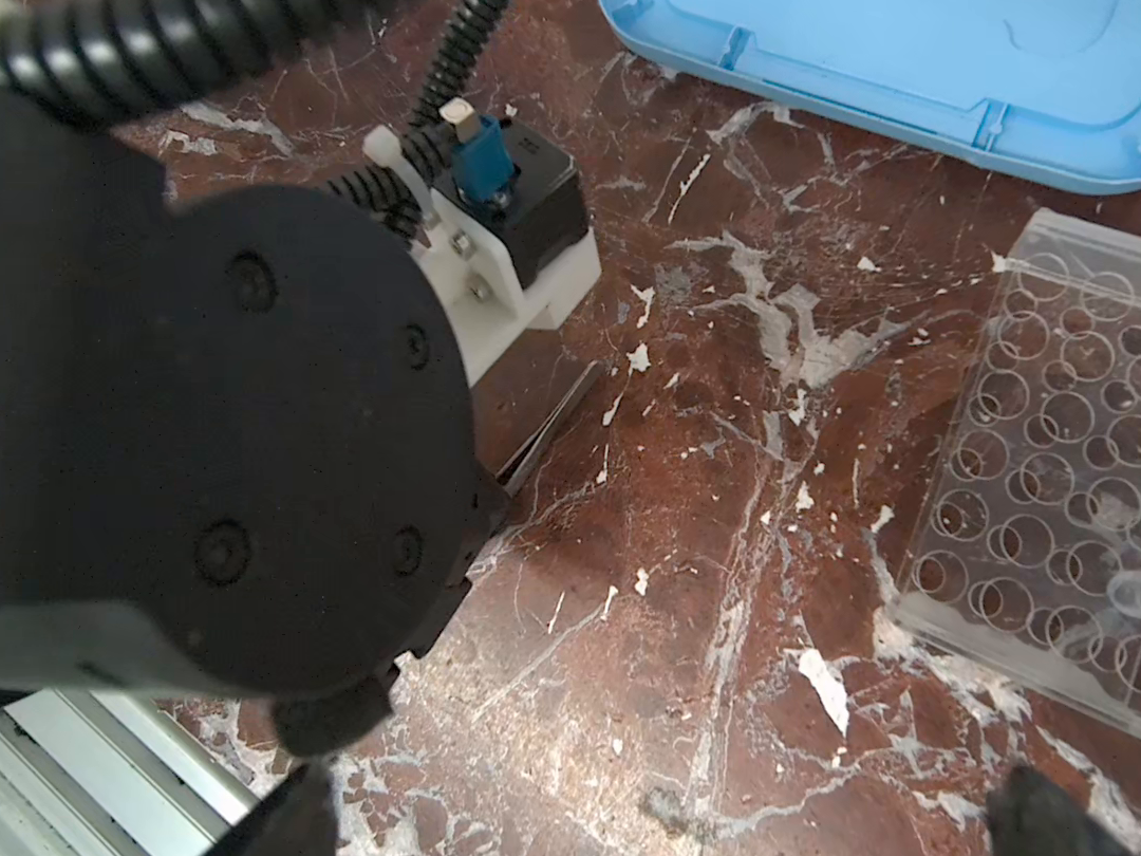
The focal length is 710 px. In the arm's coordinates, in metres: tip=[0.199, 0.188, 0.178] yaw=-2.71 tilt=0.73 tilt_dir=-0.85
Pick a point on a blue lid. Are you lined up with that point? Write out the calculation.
Blue lid: at (1036, 34)
Where the gripper would land if lowered vertically: (765, 651)
Gap right in the picture ≈ 0.112 m
Gap up in the picture ≈ 0.212 m
Picture right, in the arm's axes = (cos(yaw), sin(yaw)) = (cos(-2.71), sin(-2.71)) = (-0.908, -0.418)
Picture up, in the arm's axes = (-sin(yaw), cos(yaw)) = (0.418, -0.908)
Move = gap right × picture right + gap up × picture up = 0.112 × (-0.908, -0.418) + 0.212 × (0.418, -0.908) = (-0.013, -0.239) m
Goal = tip + move = (0.199, 0.188) + (-0.013, -0.239) = (0.186, -0.051) m
Length of the move = √((-0.013)² + (-0.239)²) = 0.239 m
Lined up (within 0.02 m)? 0.239 ≥ 0.02, so no
